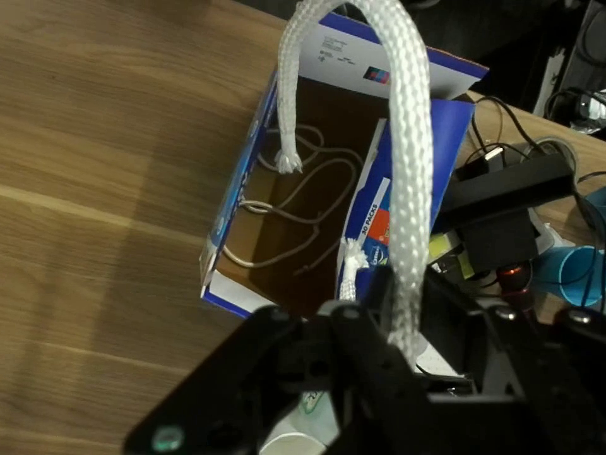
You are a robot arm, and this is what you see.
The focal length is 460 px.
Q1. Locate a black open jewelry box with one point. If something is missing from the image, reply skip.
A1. skip

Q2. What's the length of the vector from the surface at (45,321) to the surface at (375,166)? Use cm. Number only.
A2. 42.1

